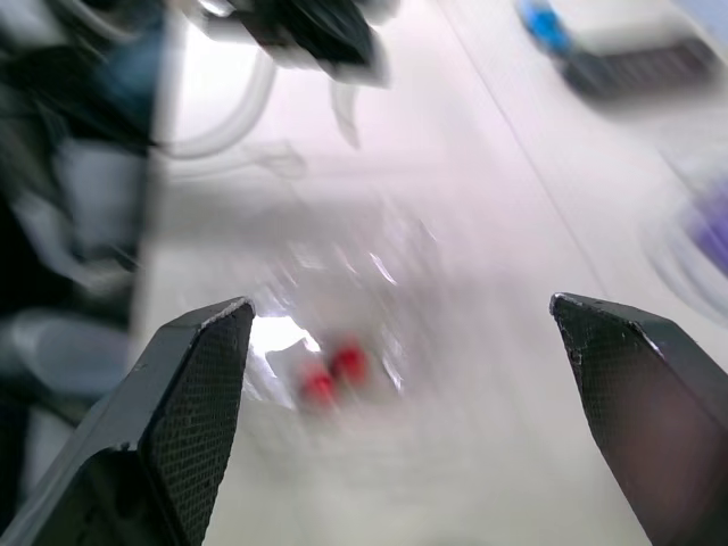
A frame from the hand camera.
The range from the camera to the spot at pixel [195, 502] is 2.6 inches.
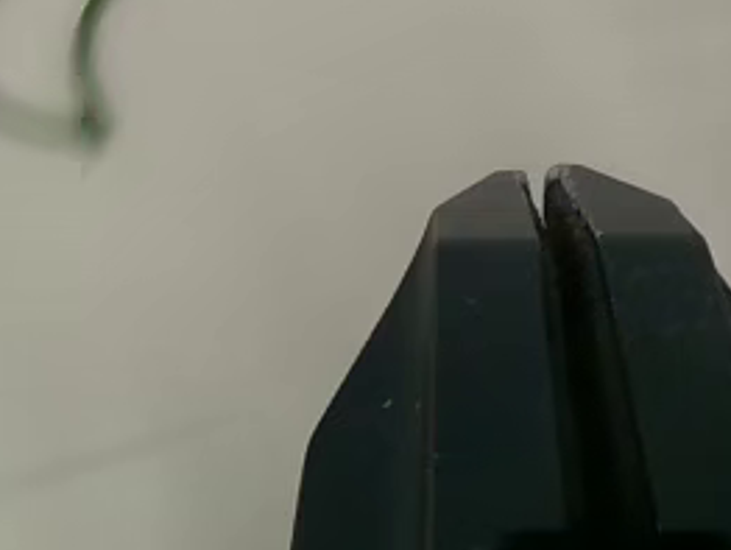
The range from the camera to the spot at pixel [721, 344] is 2.7 inches.
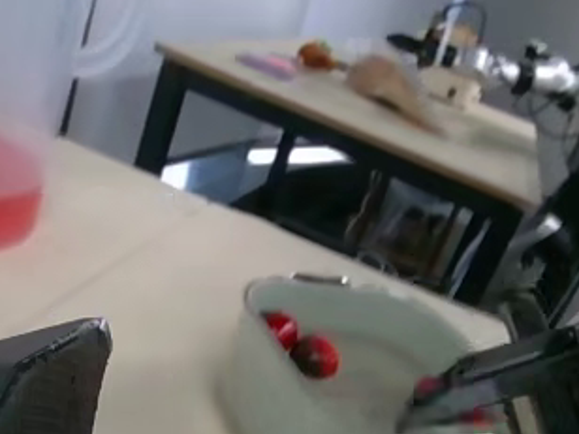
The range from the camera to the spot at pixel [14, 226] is 21.7 inches.
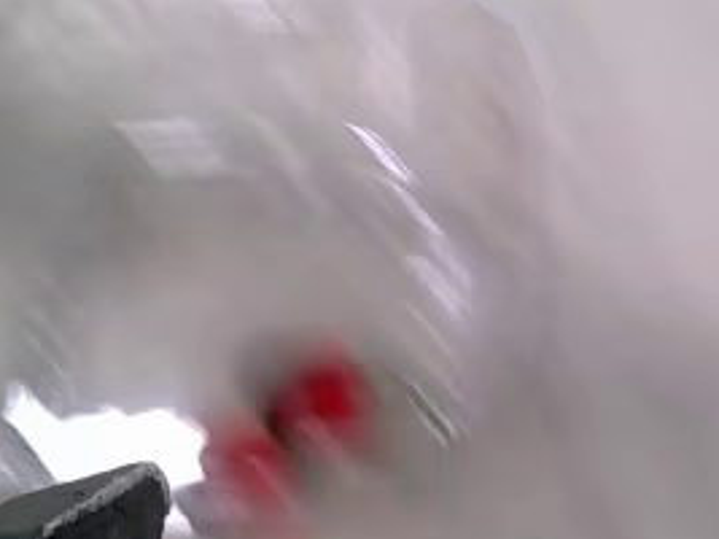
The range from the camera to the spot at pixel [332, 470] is 10.8 inches.
